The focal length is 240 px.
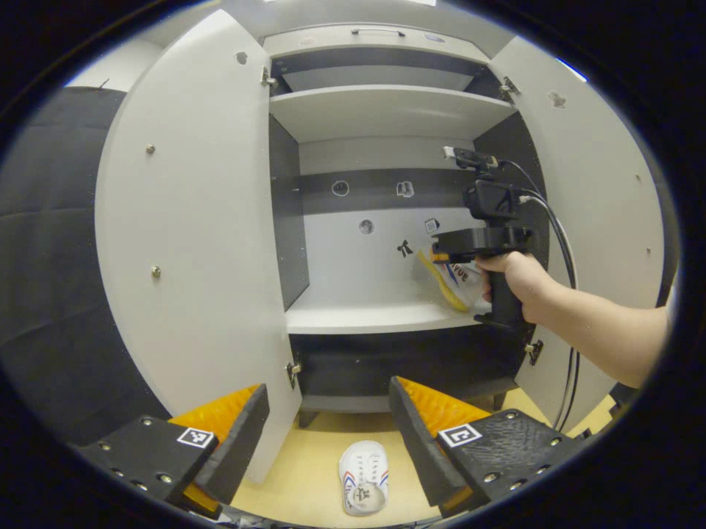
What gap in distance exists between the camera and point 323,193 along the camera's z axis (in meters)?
0.542

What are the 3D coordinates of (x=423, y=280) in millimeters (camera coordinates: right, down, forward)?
(185, 46, 594)

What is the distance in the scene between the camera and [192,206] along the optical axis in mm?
151

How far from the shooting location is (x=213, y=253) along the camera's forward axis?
182 millimetres

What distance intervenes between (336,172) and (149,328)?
0.528 meters

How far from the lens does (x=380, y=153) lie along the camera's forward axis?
0.511m

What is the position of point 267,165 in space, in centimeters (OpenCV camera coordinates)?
(-12.0, -16.5, 29.7)

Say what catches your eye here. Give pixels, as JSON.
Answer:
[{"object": "yellow floor", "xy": [307, 470]}]

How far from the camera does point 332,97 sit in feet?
1.037

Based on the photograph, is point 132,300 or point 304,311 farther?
point 304,311

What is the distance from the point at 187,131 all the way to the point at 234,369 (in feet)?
0.850

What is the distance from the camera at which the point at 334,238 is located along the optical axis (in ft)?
1.881

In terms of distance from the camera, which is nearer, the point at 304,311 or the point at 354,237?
the point at 304,311

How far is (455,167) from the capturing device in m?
0.513

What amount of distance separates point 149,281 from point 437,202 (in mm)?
582

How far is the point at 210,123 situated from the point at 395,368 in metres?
0.606

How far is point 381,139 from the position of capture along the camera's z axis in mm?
501

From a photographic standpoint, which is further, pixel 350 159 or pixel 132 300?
pixel 350 159
